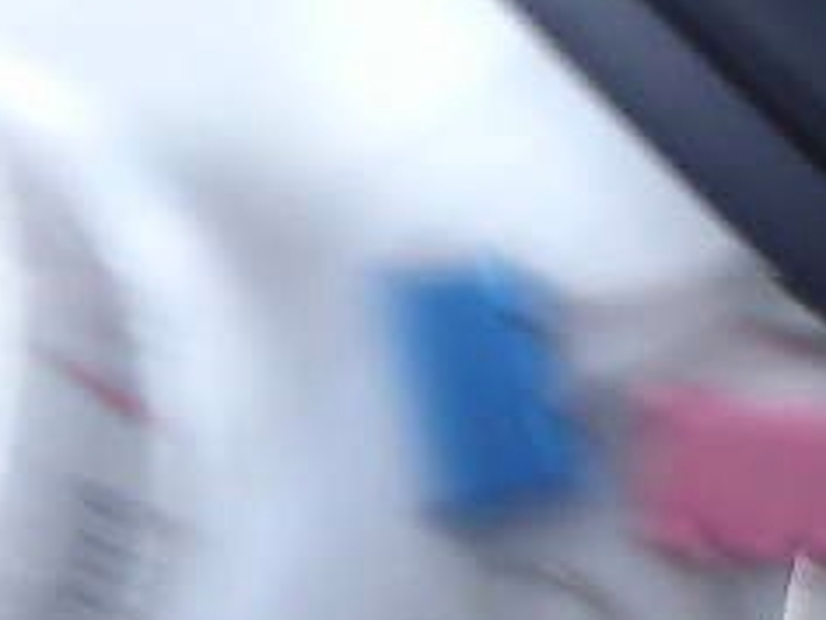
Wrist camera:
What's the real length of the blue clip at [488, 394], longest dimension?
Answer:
close to 2.7 centimetres
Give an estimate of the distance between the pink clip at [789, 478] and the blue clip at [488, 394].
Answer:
My estimate is 3.1 centimetres.
